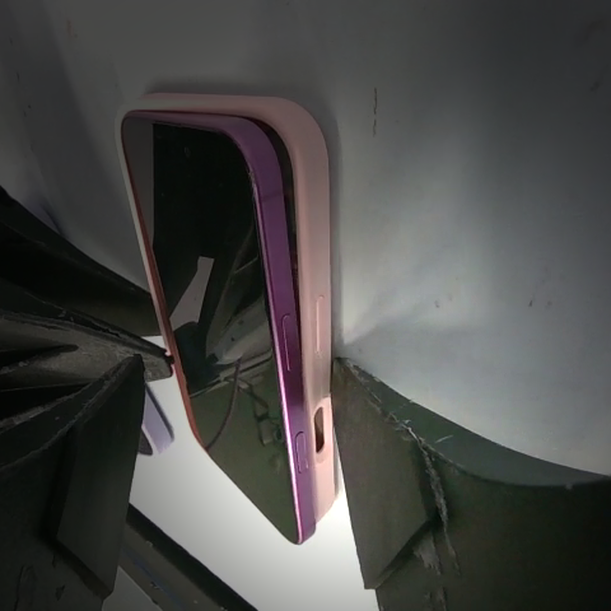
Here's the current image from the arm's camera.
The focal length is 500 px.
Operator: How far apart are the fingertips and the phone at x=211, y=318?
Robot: 0.6 inches
